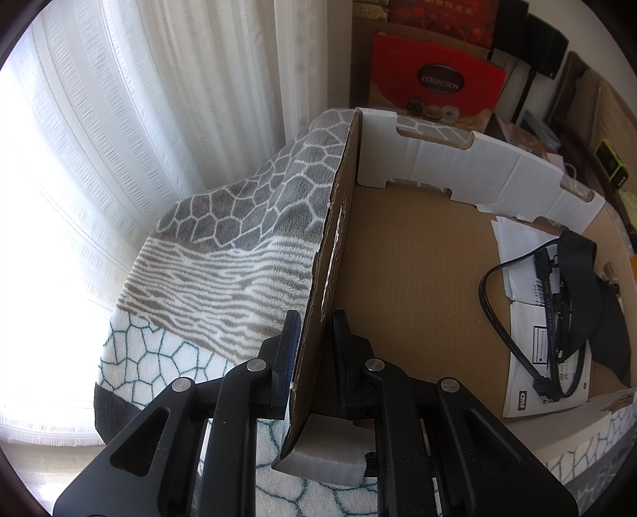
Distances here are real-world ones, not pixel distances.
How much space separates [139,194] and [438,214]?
0.309 meters

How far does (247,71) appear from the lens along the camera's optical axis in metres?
0.208

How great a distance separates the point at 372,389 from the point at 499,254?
0.145 meters

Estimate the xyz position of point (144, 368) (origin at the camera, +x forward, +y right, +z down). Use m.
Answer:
(0.178, -0.167, 0.108)

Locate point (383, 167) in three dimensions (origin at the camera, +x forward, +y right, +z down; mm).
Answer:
(162, 47, -63)

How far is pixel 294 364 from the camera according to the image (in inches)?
3.09

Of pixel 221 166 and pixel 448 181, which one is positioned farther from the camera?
pixel 221 166

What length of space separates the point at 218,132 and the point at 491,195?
297mm

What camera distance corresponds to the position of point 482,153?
0.129 meters

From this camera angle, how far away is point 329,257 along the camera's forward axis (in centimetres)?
9.8

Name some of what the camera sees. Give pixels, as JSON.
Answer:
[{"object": "white booklet", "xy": [534, 341]}, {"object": "black strap", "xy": [577, 286]}, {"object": "black cable", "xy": [494, 318]}]

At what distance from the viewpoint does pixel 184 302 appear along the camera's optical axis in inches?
7.94

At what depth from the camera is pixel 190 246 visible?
22.9 cm

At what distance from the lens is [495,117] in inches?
19.26

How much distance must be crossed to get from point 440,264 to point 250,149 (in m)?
0.277

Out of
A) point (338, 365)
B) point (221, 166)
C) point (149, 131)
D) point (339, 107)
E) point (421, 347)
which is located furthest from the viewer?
point (339, 107)

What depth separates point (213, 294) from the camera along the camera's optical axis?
0.194m

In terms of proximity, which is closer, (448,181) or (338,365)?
(338,365)
